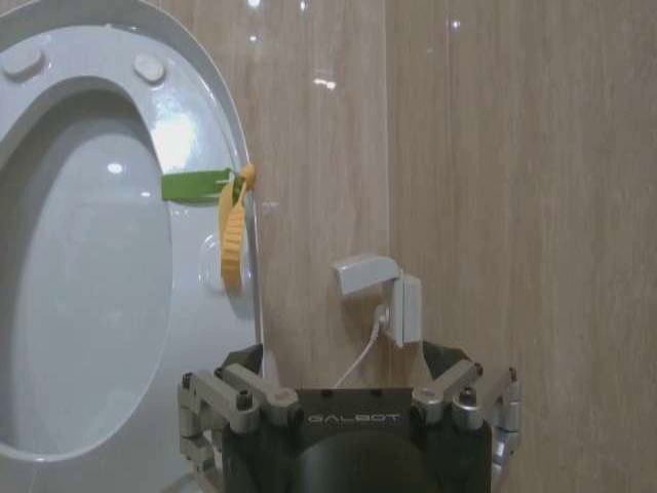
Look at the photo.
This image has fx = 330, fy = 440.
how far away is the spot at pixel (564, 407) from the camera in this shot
31.6 cm
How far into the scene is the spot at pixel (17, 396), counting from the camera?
34.2 cm
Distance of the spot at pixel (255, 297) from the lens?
33.5 cm
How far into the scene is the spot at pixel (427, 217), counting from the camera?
58.1 cm
